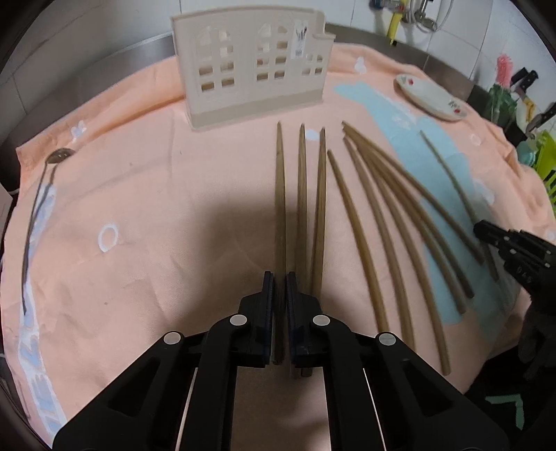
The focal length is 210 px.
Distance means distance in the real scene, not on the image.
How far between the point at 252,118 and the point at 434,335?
0.289 meters

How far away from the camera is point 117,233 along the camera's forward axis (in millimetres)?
144

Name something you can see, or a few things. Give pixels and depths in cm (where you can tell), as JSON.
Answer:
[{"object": "orange towel", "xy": [138, 207], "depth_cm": 15.9}, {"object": "cream utensil holder", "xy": [255, 69], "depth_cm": 18.5}, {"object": "plate", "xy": [431, 99], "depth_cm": 34.8}, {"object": "spoon", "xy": [38, 207]}]

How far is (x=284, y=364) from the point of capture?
0.363 ft

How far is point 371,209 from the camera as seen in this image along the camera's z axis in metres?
0.175

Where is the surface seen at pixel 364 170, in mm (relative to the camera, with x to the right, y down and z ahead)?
(83, -53, 196)

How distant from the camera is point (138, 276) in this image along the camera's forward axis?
0.424 ft

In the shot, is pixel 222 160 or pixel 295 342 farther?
pixel 222 160

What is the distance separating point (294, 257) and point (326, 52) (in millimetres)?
251

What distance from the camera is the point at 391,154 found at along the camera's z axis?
0.221m

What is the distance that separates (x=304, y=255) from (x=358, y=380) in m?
0.106

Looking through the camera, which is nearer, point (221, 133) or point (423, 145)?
point (221, 133)

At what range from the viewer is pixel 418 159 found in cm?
22.4

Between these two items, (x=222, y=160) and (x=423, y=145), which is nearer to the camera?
(x=222, y=160)

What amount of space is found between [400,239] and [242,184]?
0.143m

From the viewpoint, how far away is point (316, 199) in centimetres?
17.6

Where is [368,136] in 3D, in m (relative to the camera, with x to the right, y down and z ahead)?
(0.111, -0.110, 0.236)

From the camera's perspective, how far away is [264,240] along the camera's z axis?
0.503 ft
